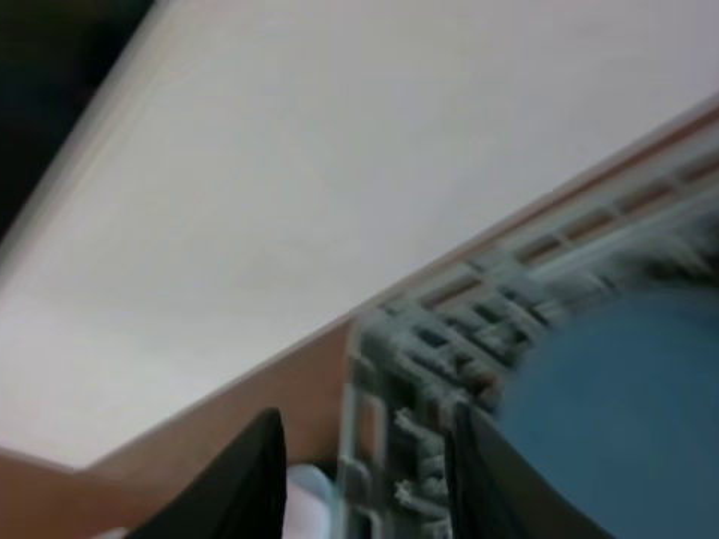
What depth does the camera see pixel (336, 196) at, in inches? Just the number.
19.8

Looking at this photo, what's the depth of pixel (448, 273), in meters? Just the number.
0.402

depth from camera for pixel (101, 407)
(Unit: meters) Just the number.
0.899

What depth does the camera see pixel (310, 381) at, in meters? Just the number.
0.643

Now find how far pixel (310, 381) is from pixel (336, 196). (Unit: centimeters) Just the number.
26.6

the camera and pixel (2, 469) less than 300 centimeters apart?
Yes

